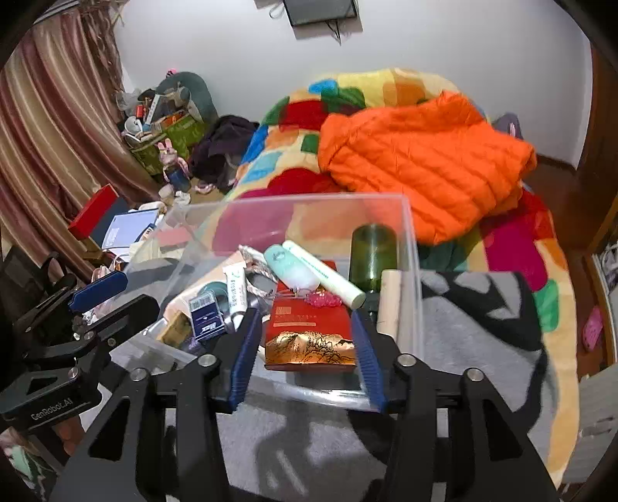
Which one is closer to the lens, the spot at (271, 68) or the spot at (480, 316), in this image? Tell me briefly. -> The spot at (480, 316) is closest.
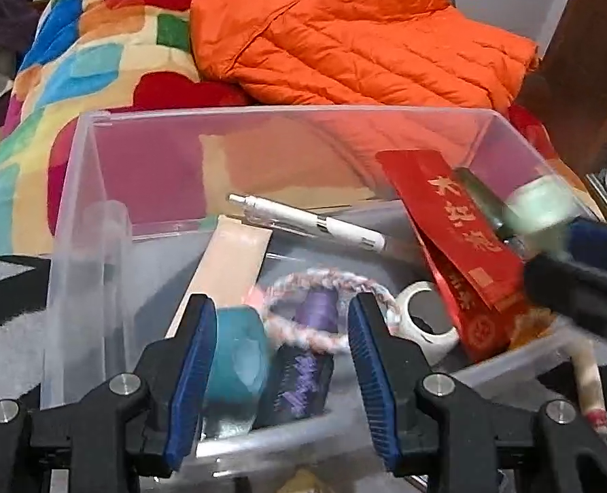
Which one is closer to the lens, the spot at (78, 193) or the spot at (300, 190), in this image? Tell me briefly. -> The spot at (78, 193) is closest.
